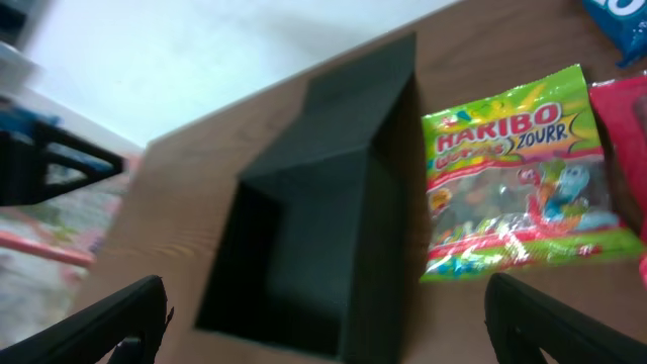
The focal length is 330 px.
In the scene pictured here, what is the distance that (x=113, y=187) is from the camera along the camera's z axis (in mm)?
1154

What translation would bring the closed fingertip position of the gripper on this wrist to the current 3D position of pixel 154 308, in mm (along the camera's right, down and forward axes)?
(-46, 1, -4)

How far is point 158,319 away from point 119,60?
81.7 centimetres

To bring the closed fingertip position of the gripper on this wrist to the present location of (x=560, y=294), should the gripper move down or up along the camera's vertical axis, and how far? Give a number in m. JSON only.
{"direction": "down", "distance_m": 0.045}

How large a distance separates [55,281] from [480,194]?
1.256 meters

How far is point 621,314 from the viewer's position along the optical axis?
0.670 feet

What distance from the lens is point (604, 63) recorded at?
0.277 m

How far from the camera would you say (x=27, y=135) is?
0.243m

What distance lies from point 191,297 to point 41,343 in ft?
1.639

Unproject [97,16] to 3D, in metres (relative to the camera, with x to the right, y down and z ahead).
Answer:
(-0.435, -0.319, 0.633)

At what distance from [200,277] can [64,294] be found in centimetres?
82.5

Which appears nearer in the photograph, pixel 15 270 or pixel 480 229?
pixel 480 229

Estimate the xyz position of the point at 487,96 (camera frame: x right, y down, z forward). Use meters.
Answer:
(0.172, -0.086, 0.335)

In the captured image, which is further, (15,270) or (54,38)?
(15,270)

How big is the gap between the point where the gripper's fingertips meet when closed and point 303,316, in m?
0.287

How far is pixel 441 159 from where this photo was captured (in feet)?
1.061

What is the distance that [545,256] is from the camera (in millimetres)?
226

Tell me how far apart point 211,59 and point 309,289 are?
51.2cm

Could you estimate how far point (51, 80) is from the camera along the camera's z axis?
34.30 inches

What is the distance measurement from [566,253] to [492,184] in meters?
0.072

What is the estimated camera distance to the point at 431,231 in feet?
1.013

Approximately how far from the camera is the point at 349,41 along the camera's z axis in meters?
0.540

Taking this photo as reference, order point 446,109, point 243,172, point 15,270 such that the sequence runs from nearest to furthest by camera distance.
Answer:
1. point 446,109
2. point 243,172
3. point 15,270

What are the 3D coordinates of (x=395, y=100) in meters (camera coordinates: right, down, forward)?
(0.084, -0.089, 0.366)

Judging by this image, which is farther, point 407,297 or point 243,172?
point 243,172

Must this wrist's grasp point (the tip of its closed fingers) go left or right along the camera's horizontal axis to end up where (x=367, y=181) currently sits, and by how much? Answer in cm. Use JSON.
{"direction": "right", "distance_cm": 4.1}

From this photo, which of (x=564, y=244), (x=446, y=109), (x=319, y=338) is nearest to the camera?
(x=564, y=244)
